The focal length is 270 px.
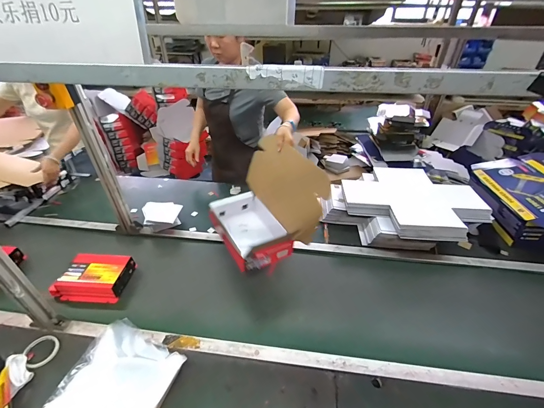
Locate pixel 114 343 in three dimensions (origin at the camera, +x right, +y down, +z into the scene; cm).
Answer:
(-44.9, 40.0, 78.5)

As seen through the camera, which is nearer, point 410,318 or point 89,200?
point 410,318

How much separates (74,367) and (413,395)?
2.961ft

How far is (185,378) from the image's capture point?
2.387ft

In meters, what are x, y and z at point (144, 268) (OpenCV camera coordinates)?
(-0.494, 0.248, 1.067)

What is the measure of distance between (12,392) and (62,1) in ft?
3.038

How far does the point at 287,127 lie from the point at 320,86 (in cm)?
76.4

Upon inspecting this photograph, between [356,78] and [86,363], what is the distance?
3.096 feet

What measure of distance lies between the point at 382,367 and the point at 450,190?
34.47 inches

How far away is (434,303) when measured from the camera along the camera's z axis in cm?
117.0

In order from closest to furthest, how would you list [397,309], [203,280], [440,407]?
1. [440,407]
2. [203,280]
3. [397,309]

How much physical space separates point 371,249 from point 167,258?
831 mm

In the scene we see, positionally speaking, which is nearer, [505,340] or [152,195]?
[505,340]

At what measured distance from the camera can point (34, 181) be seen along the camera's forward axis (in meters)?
1.356

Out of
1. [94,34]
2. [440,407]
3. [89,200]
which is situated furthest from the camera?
[89,200]

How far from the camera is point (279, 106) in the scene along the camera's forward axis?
1.270 meters

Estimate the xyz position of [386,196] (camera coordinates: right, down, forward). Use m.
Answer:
(0.591, -0.040, 1.418)

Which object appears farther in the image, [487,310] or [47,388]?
[487,310]

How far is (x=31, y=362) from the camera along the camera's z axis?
2.560 feet

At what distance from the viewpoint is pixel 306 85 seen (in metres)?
0.316

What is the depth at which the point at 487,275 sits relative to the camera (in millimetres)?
1110

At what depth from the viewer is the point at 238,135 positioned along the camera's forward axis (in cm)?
145.1

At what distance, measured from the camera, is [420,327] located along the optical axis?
1.185 m
